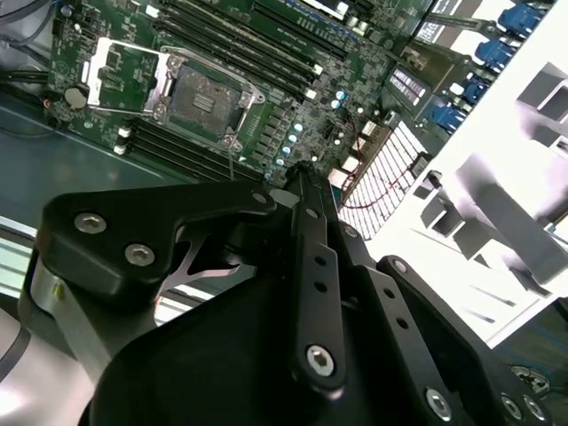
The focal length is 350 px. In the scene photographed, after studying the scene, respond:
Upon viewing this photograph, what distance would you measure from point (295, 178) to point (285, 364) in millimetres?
102

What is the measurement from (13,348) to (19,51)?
309 mm

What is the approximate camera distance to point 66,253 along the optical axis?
0.226 ft

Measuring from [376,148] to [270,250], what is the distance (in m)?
0.239

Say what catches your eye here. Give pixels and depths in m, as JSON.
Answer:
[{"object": "socket", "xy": [206, 97], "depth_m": 0.334}]

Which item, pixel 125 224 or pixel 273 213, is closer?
pixel 125 224

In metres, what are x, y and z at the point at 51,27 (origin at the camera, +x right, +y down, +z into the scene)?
(-0.205, -0.162, 0.308)

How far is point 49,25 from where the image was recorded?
0.321 metres

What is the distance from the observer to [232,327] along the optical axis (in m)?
0.072

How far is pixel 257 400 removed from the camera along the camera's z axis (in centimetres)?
6.0

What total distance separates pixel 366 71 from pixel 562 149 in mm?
209

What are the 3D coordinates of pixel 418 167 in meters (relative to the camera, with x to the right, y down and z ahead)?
(0.084, -0.027, 0.217)

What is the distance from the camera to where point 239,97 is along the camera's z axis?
1.092 feet

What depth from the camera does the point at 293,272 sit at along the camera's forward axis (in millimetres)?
87

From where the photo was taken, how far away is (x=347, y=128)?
347mm

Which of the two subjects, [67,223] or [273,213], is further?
[273,213]

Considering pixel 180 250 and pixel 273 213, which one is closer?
pixel 180 250

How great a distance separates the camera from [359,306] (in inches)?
3.74
